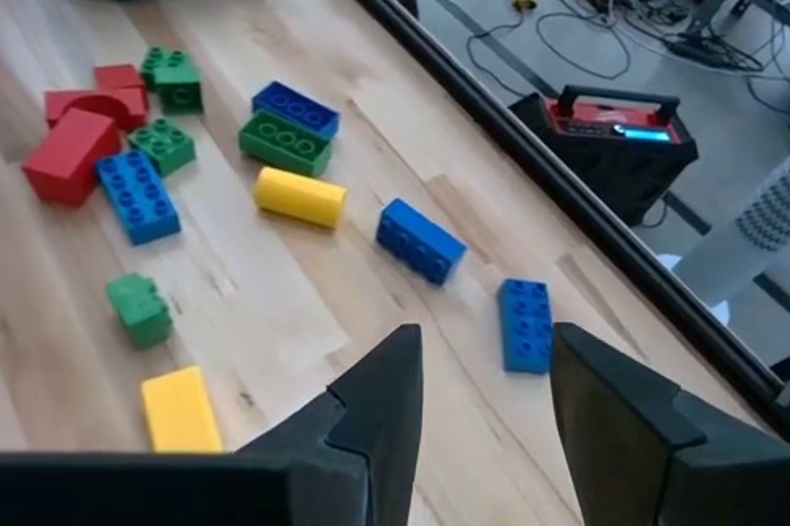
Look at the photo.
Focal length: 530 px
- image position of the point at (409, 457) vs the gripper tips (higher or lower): Lower.
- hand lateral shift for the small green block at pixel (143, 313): Left 172 mm.
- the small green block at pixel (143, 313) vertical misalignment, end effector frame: Down 76 mm.
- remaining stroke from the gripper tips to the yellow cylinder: 269 mm.
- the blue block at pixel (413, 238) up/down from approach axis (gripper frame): Down 62 mm.
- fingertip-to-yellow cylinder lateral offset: Left 110 mm.
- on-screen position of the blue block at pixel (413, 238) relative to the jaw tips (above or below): Above.
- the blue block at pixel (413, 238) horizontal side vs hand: Left.
